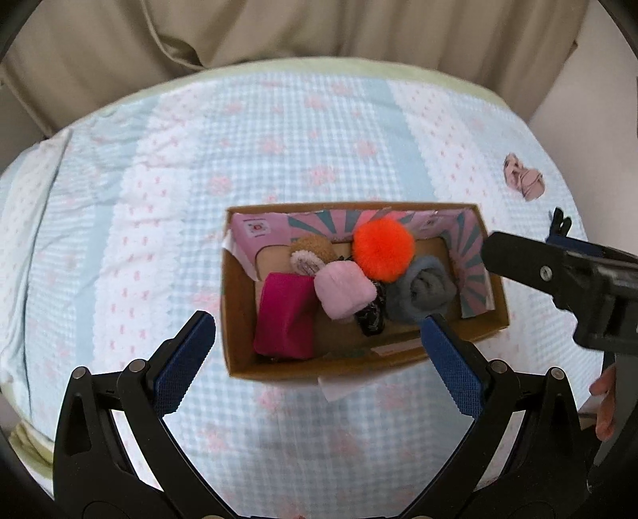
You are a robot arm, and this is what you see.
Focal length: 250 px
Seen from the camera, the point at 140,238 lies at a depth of 31.2 centimeters.
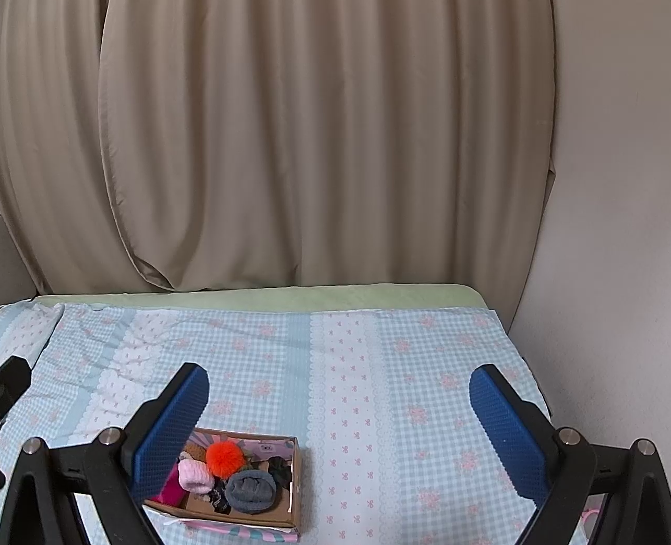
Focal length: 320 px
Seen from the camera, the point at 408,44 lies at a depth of 62.9 centimeters.
